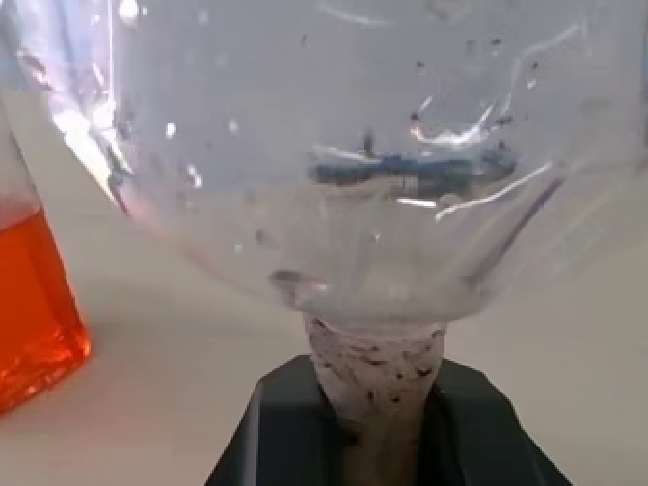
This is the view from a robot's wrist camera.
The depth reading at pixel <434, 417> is 0.075 m.
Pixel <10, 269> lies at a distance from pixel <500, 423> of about 0.204 m.
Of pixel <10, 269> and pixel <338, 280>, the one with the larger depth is pixel <10, 269>.
